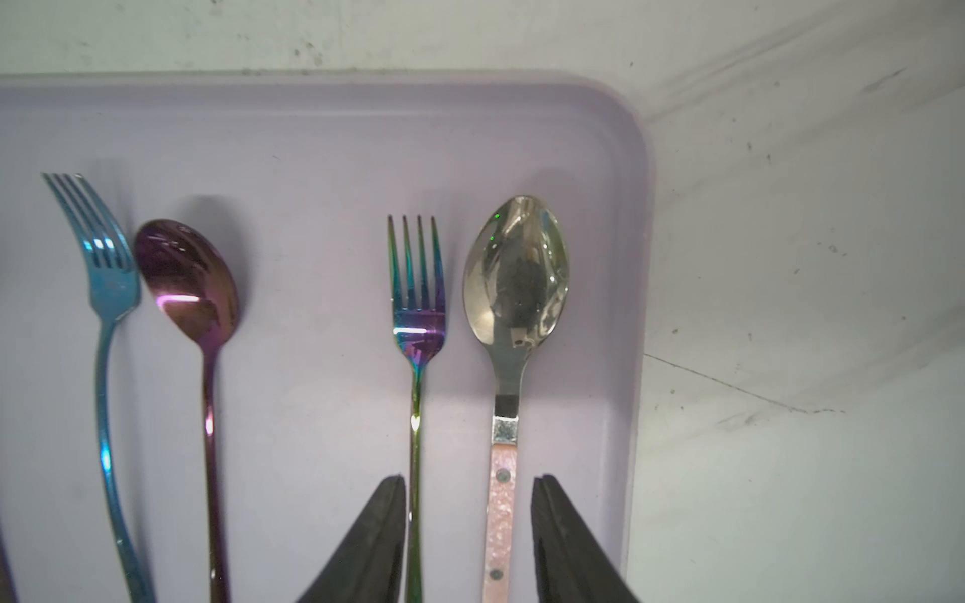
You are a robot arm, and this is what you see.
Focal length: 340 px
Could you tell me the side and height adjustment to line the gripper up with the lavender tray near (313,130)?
6.7 cm to the left / 8.5 cm up.
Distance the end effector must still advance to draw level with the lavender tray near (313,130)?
Approx. 9.1 cm.
